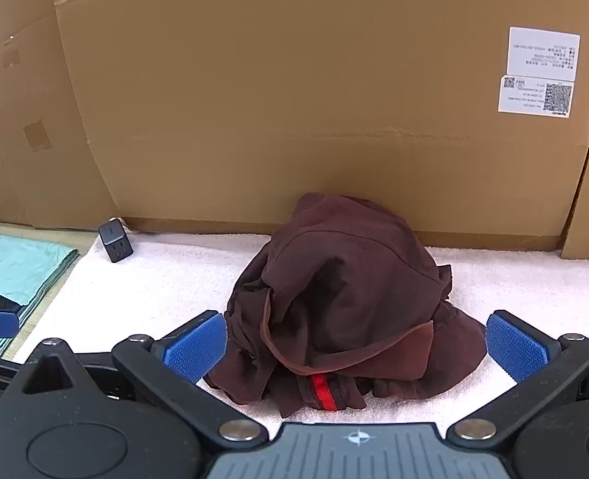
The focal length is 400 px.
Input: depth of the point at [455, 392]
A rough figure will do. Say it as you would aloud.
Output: thirty-five centimetres
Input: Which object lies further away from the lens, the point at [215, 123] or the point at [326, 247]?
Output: the point at [215, 123]
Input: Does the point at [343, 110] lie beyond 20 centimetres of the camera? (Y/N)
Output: Y
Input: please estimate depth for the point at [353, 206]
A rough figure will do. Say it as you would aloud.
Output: forty-three centimetres
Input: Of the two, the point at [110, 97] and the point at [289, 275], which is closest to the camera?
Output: the point at [289, 275]
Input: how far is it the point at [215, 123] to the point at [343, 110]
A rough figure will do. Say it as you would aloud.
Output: fifteen centimetres
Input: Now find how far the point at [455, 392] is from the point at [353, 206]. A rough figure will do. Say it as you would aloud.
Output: twenty-two centimetres
